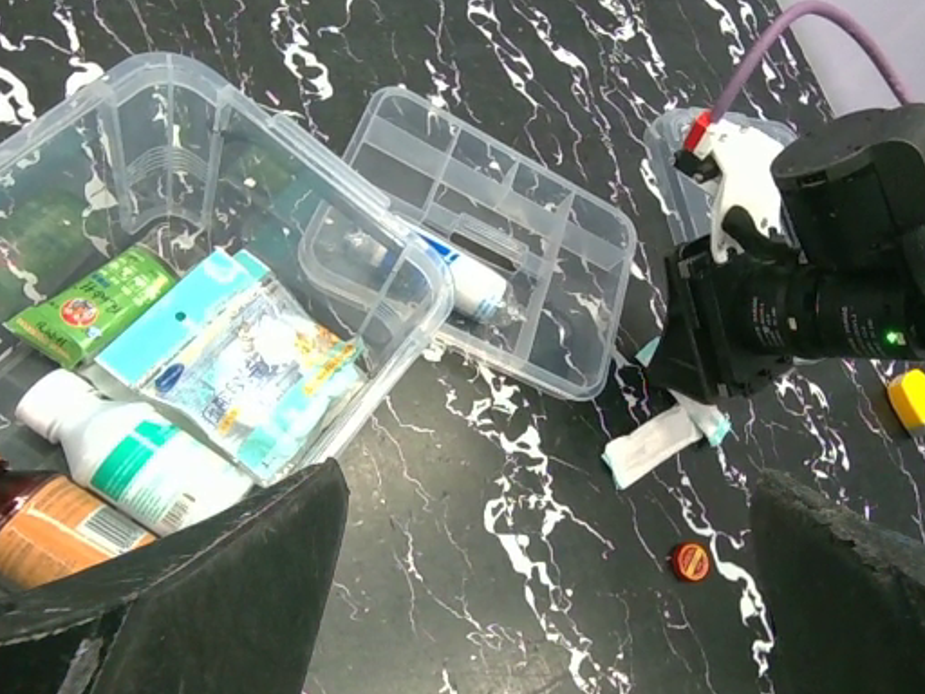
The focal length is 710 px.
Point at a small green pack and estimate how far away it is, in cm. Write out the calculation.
Position in the image: (73, 324)
Endpoints: (37, 346), (169, 269)
Apparent size = sqrt((169 - 37)**2 + (346 - 269)**2) = 153 px
Physical size ~ 6.9 cm
Depth = focal length * physical size / apparent size = 710 * 6.9 / 153 = 32.0 cm
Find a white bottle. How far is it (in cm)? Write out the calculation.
Position in the image: (125, 450)
Endpoints: (99, 494), (158, 413)
Apparent size = sqrt((158 - 99)**2 + (494 - 413)**2) = 100 px
Physical size ~ 4.2 cm
Depth = focal length * physical size / apparent size = 710 * 4.2 / 100 = 29.8 cm
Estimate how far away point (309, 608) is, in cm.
12.7
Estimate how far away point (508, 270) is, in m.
0.47
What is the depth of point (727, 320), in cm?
40.6
